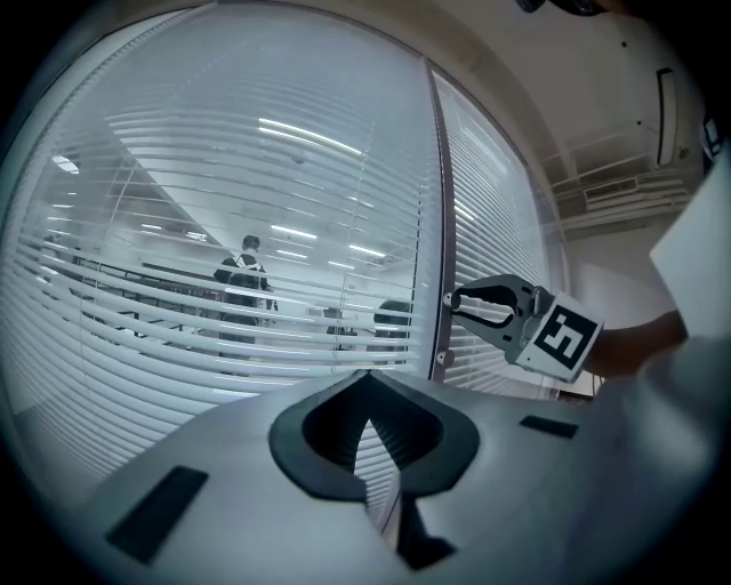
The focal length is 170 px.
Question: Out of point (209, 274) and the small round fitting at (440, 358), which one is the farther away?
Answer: The small round fitting at (440, 358).

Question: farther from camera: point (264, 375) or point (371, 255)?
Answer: Point (371, 255).

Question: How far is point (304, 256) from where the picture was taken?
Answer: 0.215 metres.

